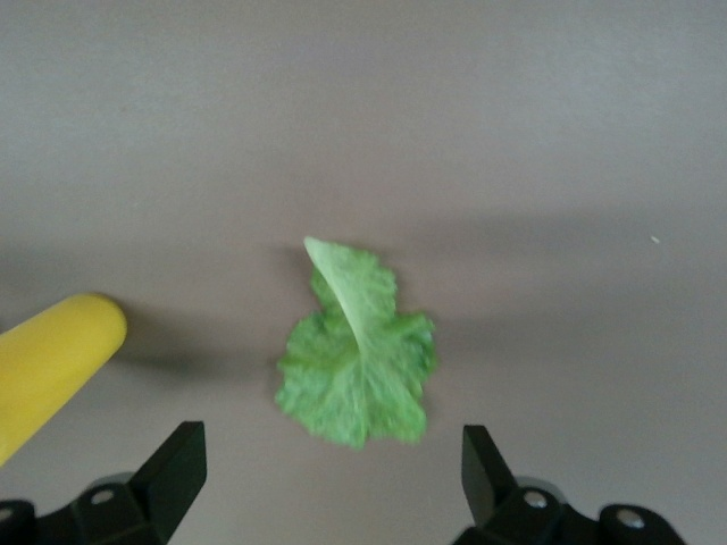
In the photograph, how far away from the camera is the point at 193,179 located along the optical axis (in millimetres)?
285

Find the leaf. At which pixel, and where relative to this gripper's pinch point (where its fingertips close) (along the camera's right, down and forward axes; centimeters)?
[358,363], offset (0.5, 0.2, 13.8)

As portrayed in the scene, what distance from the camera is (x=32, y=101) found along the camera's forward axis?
0.873ft

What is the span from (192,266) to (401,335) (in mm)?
151

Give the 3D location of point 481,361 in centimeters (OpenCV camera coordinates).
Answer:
(8.8, 6.7, 33.5)

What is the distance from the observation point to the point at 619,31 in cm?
28.2

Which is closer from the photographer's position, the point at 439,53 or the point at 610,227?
the point at 439,53

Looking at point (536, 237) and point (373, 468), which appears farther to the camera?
point (373, 468)

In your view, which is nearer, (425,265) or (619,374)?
(425,265)

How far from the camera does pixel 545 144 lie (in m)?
0.30

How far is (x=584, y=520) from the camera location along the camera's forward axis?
104 mm

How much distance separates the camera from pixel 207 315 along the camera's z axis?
309mm

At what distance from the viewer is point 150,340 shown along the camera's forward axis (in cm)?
31.0

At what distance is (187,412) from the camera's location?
327 mm

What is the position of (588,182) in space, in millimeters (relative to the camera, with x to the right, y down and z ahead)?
(156, -65, 306)

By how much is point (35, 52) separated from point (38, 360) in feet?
0.60

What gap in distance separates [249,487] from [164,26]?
33.1cm

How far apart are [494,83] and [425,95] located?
4.6 cm
